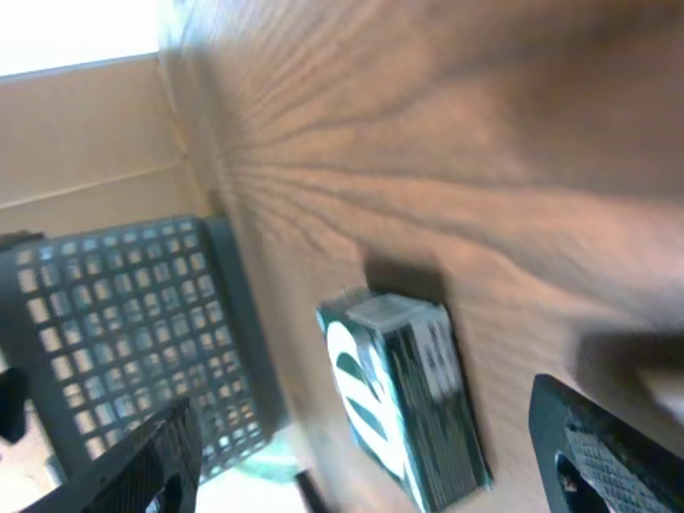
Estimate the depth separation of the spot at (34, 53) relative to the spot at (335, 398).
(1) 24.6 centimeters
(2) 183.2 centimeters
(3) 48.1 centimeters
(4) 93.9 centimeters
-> 3
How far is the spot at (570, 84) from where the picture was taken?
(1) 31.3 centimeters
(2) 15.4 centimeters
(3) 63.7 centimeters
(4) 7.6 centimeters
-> 4
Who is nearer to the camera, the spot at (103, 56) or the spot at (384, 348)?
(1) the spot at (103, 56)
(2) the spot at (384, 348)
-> 2
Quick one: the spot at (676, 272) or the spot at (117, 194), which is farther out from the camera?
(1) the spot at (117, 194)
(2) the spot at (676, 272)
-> 1
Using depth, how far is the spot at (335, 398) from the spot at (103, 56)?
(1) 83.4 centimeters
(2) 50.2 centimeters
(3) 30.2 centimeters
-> 1
